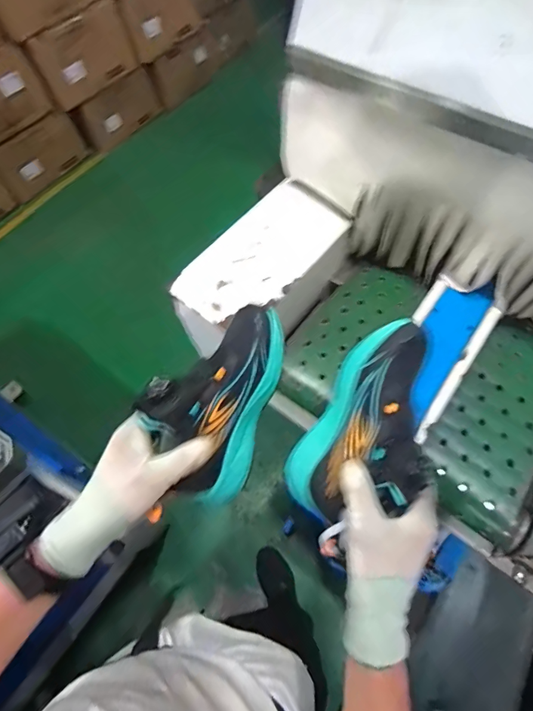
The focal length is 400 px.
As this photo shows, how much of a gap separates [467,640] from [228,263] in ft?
3.84

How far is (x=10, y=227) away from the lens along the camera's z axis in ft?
7.24

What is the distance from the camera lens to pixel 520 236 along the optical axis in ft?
1.57

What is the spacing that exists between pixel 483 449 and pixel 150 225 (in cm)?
224.8

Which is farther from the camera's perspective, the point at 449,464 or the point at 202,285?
the point at 202,285

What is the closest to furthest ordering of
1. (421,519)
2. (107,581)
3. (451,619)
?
(421,519), (451,619), (107,581)

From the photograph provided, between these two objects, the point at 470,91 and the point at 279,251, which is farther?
the point at 279,251

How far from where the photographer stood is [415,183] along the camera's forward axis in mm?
520

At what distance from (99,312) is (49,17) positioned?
4.590 feet

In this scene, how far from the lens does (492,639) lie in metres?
1.03

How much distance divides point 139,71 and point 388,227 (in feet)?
7.84

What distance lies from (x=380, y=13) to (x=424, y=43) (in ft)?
0.21

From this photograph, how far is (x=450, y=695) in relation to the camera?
1.04 meters

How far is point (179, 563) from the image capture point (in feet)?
4.40

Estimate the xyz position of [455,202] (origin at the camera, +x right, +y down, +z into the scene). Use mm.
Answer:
(255, -208, 503)

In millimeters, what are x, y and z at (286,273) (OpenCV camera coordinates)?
(31, -124, 587)

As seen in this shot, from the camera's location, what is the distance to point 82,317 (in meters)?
2.18

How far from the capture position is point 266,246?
61.9cm

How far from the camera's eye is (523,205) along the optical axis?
17.76 inches

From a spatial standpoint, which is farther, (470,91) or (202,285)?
(202,285)

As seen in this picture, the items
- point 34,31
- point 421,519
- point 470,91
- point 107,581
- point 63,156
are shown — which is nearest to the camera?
point 421,519

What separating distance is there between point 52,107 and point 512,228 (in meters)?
2.48

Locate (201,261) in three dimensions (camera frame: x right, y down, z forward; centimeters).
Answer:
(-9.6, -14.7, 61.4)
